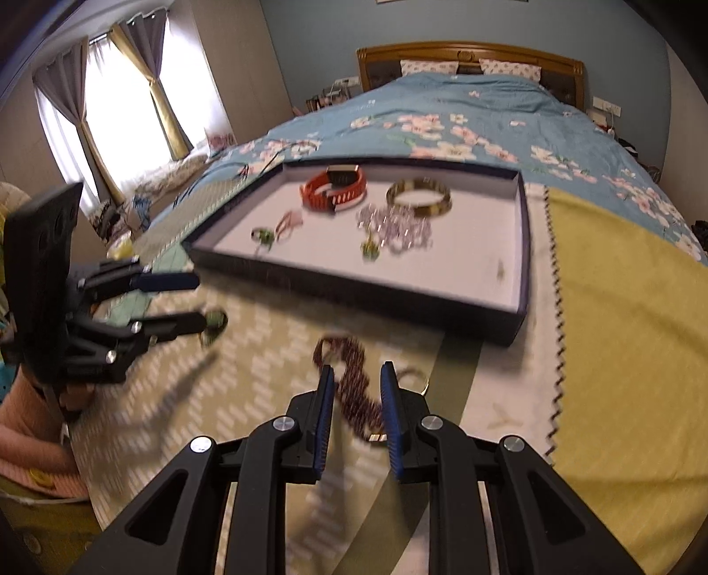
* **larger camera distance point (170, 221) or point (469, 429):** point (170, 221)
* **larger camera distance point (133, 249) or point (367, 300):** point (133, 249)
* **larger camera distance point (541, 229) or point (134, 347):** point (541, 229)
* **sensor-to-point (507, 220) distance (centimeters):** 20.3
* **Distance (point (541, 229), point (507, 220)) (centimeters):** 3.3
